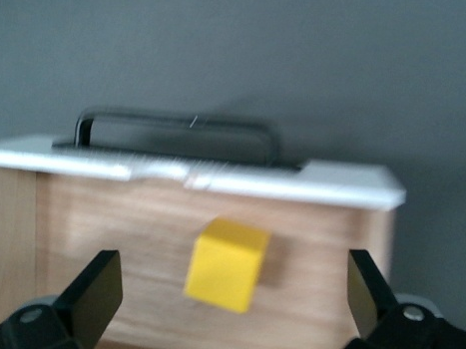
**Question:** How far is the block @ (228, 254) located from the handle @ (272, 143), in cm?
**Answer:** 9cm

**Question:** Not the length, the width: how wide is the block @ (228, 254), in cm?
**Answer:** 5cm

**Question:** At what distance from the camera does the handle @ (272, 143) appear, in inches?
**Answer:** 11in

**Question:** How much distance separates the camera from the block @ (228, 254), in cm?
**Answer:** 28cm

